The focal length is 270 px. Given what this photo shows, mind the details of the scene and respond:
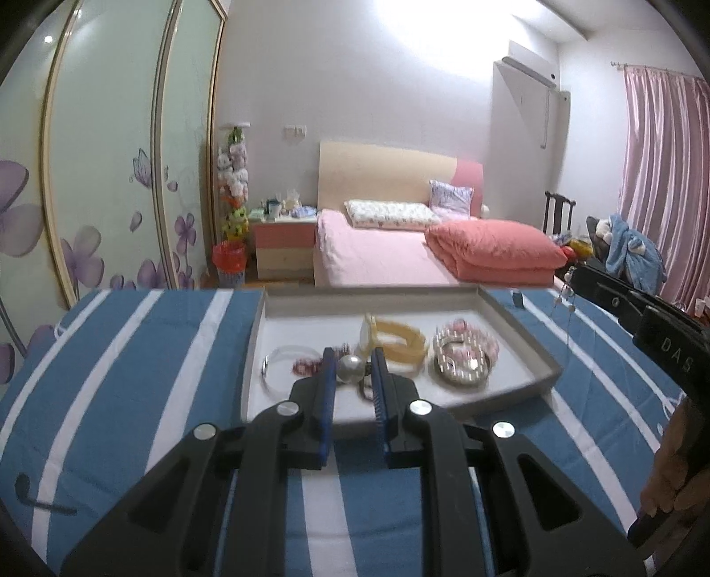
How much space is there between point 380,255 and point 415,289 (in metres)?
1.046

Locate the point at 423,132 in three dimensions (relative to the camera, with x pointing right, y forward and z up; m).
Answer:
(0.590, 2.013, 1.332)

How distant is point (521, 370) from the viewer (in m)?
0.281

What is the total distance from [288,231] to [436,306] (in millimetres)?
1658

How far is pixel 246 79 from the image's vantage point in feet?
5.117

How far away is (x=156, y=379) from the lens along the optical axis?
22.2 cm

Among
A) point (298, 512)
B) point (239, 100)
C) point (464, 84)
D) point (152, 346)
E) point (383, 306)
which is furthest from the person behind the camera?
point (464, 84)

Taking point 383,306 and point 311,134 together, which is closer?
point 383,306

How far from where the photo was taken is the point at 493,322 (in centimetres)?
36.5

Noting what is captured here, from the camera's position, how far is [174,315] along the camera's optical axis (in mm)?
325

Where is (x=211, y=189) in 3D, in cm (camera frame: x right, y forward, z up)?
(-112.1, 182.5, 77.5)

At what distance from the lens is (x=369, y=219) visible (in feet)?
5.874

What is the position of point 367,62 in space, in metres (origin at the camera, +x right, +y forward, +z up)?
(0.108, 1.662, 1.839)

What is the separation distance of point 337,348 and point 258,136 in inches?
82.70

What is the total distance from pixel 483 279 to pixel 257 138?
188.8 cm

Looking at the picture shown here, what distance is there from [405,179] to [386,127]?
47.4 cm

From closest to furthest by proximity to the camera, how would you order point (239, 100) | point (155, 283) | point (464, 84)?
point (155, 283) → point (239, 100) → point (464, 84)

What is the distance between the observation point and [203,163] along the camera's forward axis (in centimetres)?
168.4

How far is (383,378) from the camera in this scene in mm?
95

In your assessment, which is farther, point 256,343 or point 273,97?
point 273,97

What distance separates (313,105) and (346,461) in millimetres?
2265

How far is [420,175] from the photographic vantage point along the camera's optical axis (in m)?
2.117

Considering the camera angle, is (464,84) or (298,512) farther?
(464,84)
